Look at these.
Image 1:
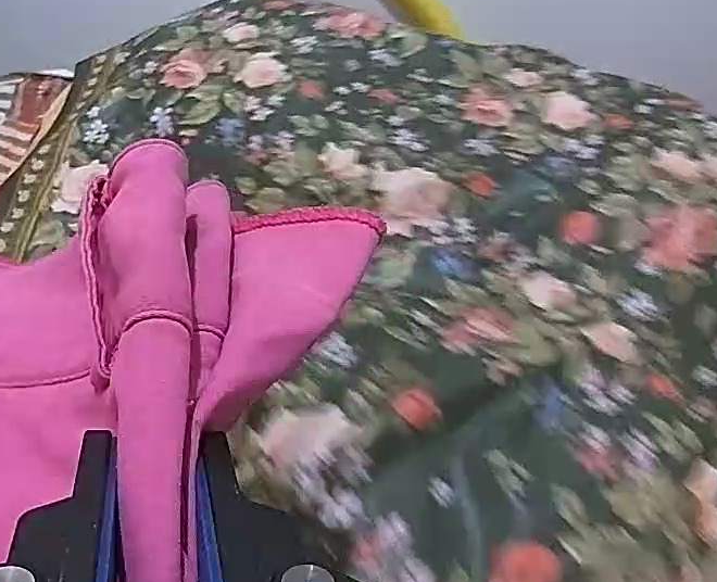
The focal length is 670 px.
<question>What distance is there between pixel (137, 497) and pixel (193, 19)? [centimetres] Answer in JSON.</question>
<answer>{"result_cm": 60.1}</answer>
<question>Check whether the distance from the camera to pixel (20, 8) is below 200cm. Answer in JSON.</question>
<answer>{"result": true}</answer>
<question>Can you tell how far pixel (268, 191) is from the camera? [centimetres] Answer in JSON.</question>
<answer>{"result_cm": 48.0}</answer>
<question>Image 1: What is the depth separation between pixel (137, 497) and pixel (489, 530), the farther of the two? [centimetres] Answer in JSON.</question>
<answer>{"result_cm": 16.3}</answer>
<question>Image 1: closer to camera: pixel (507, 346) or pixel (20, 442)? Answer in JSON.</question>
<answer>{"result": "pixel (20, 442)"}</answer>
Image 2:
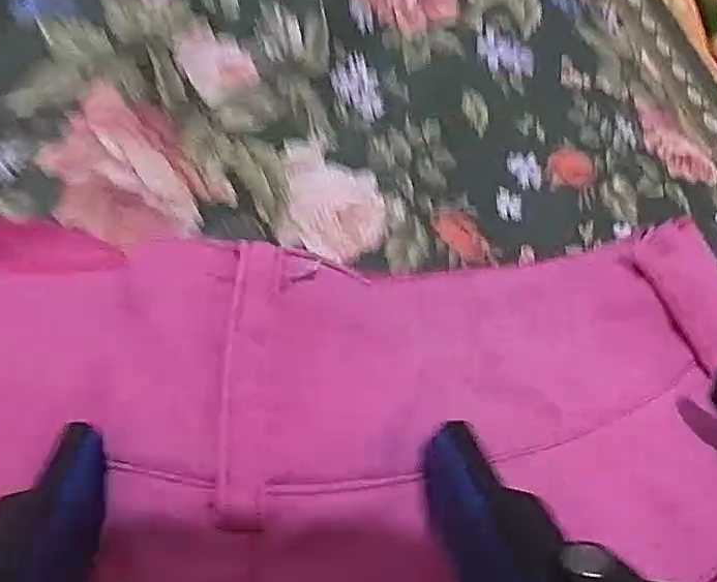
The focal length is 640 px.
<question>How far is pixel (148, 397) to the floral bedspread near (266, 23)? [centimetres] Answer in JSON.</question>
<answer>{"result_cm": 16.6}</answer>
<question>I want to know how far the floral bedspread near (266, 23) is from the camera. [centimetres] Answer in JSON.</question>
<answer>{"result_cm": 23.0}</answer>
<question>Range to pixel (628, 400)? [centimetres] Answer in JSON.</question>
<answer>{"result_cm": 16.6}</answer>
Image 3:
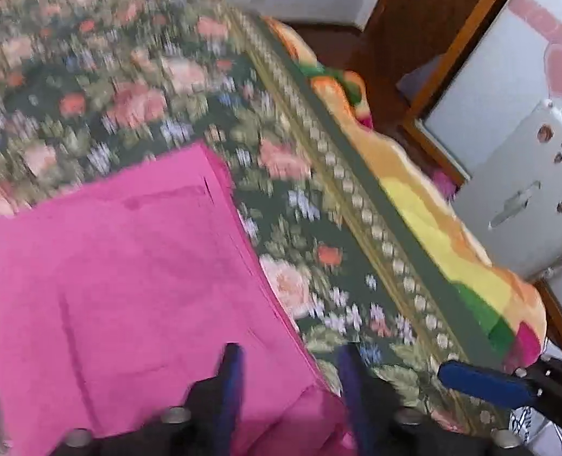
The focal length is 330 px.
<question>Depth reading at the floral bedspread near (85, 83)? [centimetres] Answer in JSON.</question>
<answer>{"result_cm": 28.2}</answer>
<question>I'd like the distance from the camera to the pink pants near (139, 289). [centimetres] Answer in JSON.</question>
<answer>{"result_cm": 17.4}</answer>
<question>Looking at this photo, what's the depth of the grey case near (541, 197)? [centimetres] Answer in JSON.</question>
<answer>{"result_cm": 67.9}</answer>
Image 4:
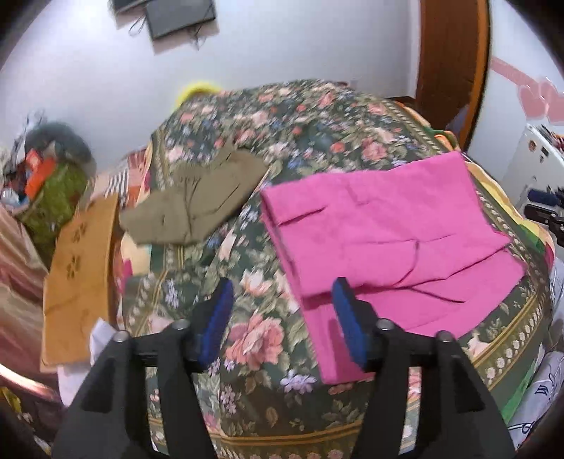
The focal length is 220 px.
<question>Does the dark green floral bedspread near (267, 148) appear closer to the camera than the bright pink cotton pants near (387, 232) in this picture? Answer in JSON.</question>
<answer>{"result": false}</answer>
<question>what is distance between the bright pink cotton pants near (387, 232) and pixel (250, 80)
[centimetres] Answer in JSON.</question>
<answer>{"result_cm": 145.7}</answer>
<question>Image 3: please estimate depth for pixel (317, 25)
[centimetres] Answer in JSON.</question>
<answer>{"result_cm": 190.1}</answer>
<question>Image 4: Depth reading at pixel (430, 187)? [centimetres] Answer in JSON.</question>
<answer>{"result_cm": 25.7}</answer>
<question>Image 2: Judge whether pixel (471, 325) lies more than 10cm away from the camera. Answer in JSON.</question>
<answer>{"result": true}</answer>
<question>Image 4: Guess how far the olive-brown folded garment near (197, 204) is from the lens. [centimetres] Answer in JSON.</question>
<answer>{"result_cm": 42.3}</answer>
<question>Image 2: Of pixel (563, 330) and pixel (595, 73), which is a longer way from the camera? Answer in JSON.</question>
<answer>{"result": "pixel (595, 73)"}</answer>
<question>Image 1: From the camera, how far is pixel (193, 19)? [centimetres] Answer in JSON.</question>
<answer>{"result_cm": 60.5}</answer>
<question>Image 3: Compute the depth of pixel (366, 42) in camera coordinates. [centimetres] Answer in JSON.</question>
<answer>{"result_cm": 200.0}</answer>
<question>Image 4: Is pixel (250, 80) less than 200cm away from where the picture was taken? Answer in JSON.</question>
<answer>{"result": true}</answer>
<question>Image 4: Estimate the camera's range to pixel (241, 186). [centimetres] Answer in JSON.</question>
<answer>{"result_cm": 39.2}</answer>
